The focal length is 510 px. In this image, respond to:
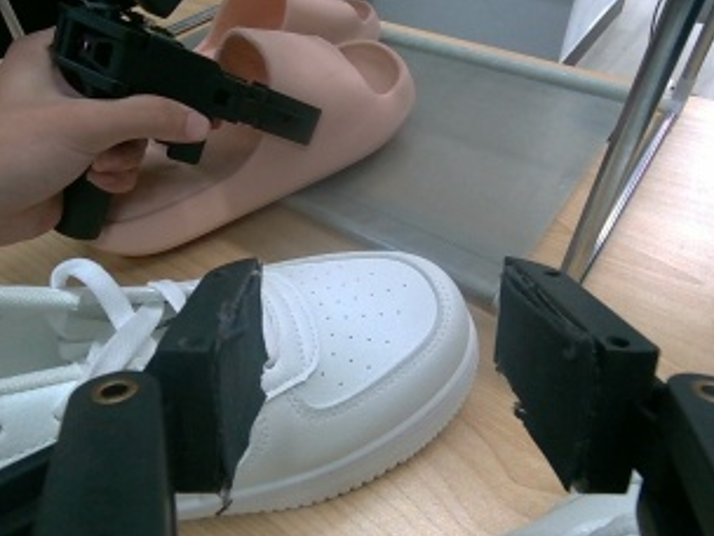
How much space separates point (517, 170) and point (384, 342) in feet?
0.700

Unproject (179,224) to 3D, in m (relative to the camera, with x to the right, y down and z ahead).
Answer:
(-0.104, -0.025, 0.295)

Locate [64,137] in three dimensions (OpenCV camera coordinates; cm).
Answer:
(-12.9, -5.8, 22.0)

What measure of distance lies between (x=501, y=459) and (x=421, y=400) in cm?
5.3

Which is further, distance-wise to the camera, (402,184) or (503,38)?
(503,38)

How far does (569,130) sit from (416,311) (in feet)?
0.843

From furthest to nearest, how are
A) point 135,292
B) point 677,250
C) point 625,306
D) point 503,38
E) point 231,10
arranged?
point 503,38 > point 231,10 > point 677,250 > point 625,306 > point 135,292

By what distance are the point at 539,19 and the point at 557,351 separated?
181.0 centimetres

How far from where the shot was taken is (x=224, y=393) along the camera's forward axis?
0.076 meters

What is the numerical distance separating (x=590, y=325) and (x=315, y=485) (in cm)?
14.9

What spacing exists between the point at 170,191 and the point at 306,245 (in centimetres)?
8.6

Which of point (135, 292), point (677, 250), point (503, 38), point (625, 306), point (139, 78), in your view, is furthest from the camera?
point (503, 38)

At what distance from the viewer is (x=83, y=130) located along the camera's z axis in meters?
0.220

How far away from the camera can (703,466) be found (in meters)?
0.057

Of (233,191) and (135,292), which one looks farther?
(233,191)

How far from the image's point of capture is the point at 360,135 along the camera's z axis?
343 millimetres

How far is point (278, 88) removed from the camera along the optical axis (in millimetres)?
291

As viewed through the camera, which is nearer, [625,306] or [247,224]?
[625,306]

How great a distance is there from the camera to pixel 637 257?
30.0 centimetres

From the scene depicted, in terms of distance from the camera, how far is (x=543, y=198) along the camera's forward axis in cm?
33.4

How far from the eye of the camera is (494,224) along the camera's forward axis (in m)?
0.318

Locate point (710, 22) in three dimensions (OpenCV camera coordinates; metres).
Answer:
(0.255, -0.177, 0.376)

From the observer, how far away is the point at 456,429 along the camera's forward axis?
230 millimetres
